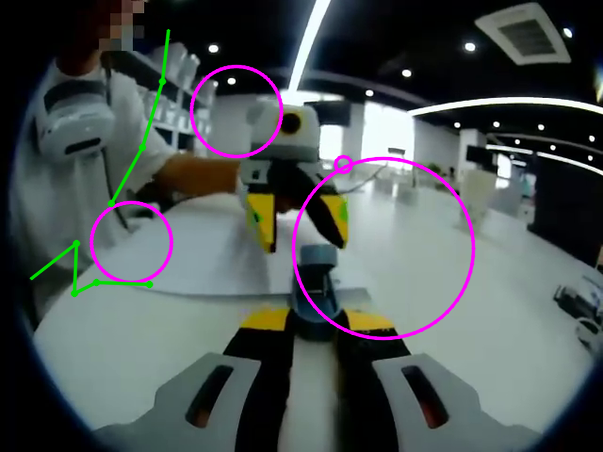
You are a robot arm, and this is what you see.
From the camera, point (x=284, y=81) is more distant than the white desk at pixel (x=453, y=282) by 387.4 cm.
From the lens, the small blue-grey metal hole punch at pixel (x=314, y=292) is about 12.2 cm away.
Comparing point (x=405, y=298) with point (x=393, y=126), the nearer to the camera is point (x=405, y=298).
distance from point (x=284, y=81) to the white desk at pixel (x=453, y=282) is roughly 526.3 cm
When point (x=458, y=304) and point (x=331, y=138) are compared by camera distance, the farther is point (x=331, y=138).
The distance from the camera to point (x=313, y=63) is 329.3 cm.
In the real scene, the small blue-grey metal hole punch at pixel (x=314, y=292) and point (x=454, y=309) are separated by 12.3 cm, point to point.
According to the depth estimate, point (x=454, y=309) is 12.7 cm from the camera.
